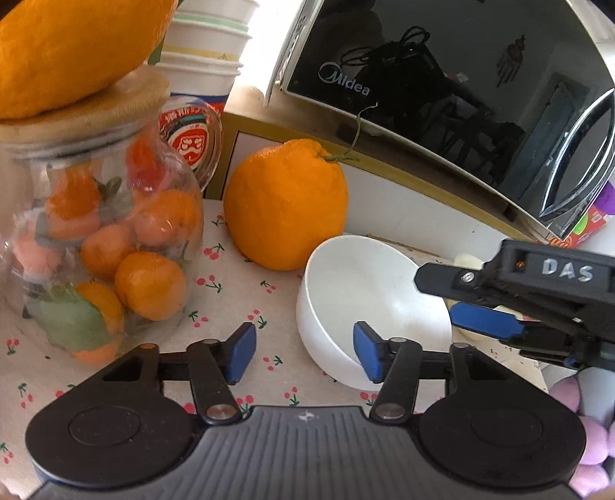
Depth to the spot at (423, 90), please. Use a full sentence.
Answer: Measured from the camera, the spot at (423, 90) is 0.178 m away.
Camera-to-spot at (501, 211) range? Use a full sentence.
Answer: The distance between the lens and the spot at (501, 211) is 0.364 m.
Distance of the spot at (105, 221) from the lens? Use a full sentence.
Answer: The camera is separated from the spot at (105, 221) by 0.101 m.
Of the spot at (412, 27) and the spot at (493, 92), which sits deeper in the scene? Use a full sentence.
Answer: Checking the spot at (412, 27) against the spot at (493, 92), the farther from the camera turns out to be the spot at (493, 92).
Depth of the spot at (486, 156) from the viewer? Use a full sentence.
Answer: As far as I can tell, the spot at (486, 156) is 0.221 m from the camera.
